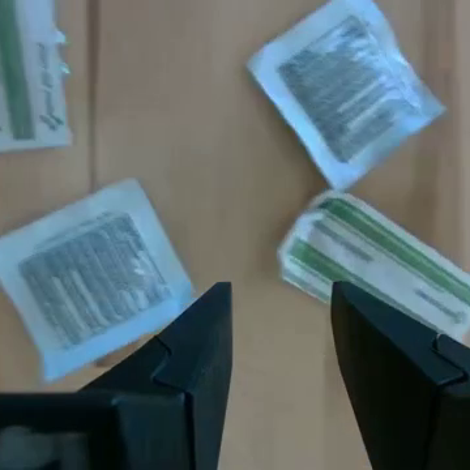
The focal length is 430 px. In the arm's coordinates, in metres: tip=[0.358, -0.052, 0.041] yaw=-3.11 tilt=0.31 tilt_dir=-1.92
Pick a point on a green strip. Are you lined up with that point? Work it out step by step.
Green strip: at (341, 209)
Spot straight below the gripper: (264, 271)
Offset right in the image ≈ 0.030 m
Offset up in the image ≈ 0.023 m
Image right, in the arm's axes = (cos(yaw), sin(yaw)) = (cos(-3.11), sin(-3.11)) = (-1.000, -0.032)
Image up, in the arm's axes = (-sin(yaw), cos(yaw)) = (0.032, -1.000)
Move = offset right × image right + offset up × image up = 0.030 × (-1.000, -0.032) + 0.023 × (0.032, -1.000) = (-0.029, -0.024) m
Target = tip + move = (0.358, -0.052) + (-0.029, -0.024) = (0.329, -0.076) m
Length of the move = √((-0.029)² + (-0.024)²) = 0.038 m
Lined up (within 0.02 m)? 0.038 ≥ 0.02, so no
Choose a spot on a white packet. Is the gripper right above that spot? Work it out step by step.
White packet: at (333, 72)
Spot straight below the gripper: (264, 271)
Offset right in the image ≈ 0.025 m
Offset up in the image ≈ 0.072 m
Image right, in the arm's axes = (cos(yaw), sin(yaw)) = (cos(-3.11), sin(-3.11)) = (-1.000, -0.032)
Image up, in the arm's axes = (-sin(yaw), cos(yaw)) = (0.032, -1.000)
Move = offset right × image right + offset up × image up = 0.025 × (-1.000, -0.032) + 0.072 × (0.032, -1.000) = (-0.023, -0.073) m
Target = tip + move = (0.358, -0.052) + (-0.023, -0.073) = (0.335, -0.125) m
Length of the move = √((-0.023)² + (-0.073)²) = 0.077 m
Lined up (within 0.02 m)? 0.077 ≥ 0.02, so no
